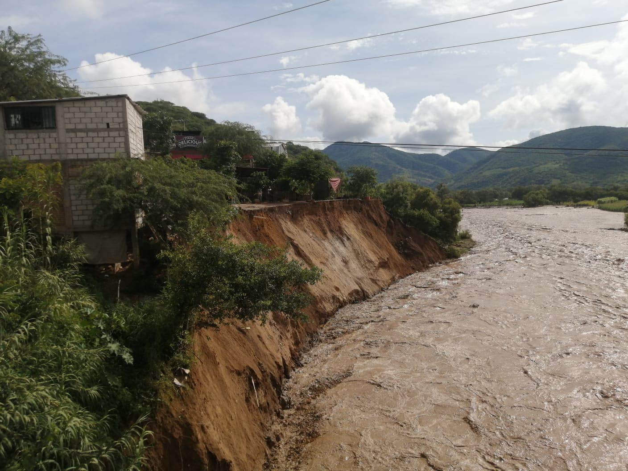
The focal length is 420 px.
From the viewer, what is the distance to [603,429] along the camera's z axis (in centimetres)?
1016

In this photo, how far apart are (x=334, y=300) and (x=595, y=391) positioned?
33.8 feet

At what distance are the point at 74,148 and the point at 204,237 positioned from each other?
6.66m

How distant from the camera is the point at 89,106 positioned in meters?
12.2

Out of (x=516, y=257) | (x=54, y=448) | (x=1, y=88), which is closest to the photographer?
(x=54, y=448)

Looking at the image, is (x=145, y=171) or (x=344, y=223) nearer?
(x=145, y=171)

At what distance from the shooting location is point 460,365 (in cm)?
1338

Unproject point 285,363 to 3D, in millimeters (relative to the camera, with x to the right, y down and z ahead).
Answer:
(-887, 3953, 13031)

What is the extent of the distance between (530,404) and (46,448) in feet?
35.8

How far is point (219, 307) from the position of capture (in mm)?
8430

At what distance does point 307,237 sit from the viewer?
849 inches

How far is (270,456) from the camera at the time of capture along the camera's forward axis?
9.16 meters

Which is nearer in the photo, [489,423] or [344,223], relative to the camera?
[489,423]

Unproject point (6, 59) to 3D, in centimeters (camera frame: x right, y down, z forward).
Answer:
(-1420, -809, 1948)

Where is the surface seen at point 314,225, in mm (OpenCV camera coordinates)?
(12, -547, 23047)

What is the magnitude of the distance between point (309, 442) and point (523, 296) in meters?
15.2

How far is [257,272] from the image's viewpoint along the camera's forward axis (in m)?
8.31

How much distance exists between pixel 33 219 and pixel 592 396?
15271 millimetres

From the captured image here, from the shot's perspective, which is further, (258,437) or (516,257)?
(516,257)

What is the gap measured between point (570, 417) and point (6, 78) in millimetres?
25261

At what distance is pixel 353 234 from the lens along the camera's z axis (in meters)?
26.0

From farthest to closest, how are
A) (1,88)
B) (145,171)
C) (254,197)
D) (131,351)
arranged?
(254,197)
(1,88)
(145,171)
(131,351)

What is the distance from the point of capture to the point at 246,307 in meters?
8.15
